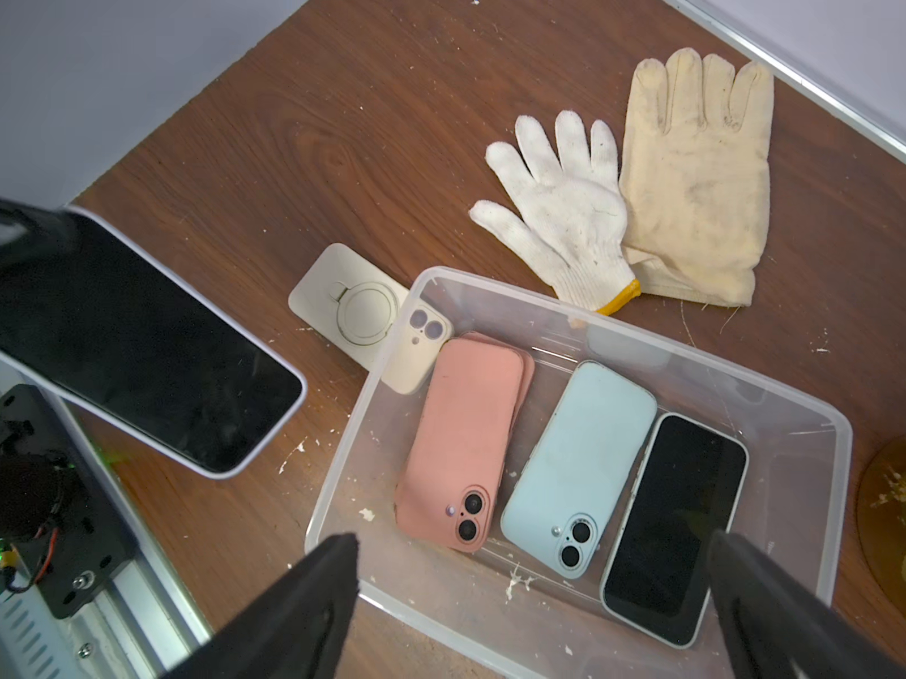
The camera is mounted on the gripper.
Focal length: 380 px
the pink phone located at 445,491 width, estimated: 7.3 centimeters
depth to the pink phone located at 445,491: 29.6 centimeters
